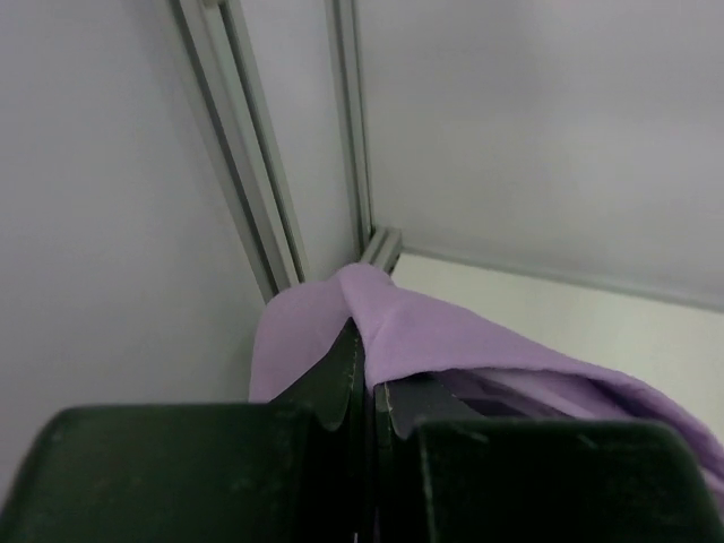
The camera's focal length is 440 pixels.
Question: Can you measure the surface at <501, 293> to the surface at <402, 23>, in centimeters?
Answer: around 38.5 cm

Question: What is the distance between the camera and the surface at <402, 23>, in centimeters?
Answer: around 51.2 cm

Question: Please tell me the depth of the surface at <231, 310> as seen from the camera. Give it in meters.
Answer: around 0.412 m

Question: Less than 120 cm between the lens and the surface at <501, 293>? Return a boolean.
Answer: true

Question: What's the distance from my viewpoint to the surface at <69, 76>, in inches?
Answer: around 8.9 in

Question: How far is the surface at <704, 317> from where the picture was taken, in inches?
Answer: around 23.3 in

